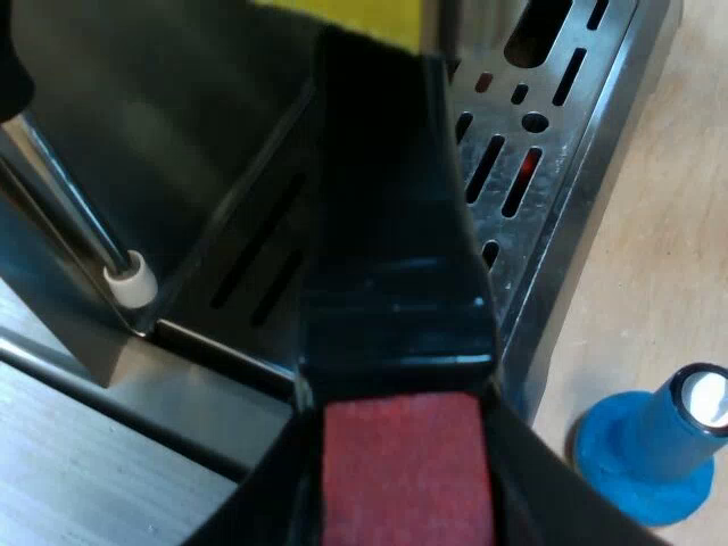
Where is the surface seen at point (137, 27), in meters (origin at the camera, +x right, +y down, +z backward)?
(-0.063, -0.070, -0.186)

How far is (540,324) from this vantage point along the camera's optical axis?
0.24 m

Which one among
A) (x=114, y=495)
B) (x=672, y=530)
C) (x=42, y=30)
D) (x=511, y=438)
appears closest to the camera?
(x=511, y=438)

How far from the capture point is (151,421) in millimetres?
228

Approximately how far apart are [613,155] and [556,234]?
5.0 centimetres

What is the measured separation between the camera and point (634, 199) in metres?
0.34

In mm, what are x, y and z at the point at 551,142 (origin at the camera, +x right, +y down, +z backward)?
(71, -59, -278)

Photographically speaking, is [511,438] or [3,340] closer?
[511,438]

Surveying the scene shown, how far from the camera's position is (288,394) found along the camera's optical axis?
228mm

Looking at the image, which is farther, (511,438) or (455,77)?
(455,77)

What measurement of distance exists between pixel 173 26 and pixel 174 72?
13 millimetres

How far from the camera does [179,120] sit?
8.57 inches

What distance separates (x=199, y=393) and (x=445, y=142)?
0.15 m

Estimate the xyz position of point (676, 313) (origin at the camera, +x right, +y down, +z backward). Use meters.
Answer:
(0.133, 0.010, -0.304)

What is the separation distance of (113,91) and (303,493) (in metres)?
0.14

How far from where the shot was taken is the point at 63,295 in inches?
7.85

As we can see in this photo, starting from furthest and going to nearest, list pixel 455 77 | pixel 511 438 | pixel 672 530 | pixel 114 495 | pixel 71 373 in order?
1. pixel 455 77
2. pixel 672 530
3. pixel 71 373
4. pixel 114 495
5. pixel 511 438

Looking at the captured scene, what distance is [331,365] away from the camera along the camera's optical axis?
8.4 centimetres

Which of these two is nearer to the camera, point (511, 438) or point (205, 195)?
point (511, 438)

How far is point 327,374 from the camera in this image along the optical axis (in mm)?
84

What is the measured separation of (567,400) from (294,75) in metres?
0.17

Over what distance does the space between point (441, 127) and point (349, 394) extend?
1.82 inches

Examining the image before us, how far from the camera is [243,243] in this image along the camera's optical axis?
0.837 feet
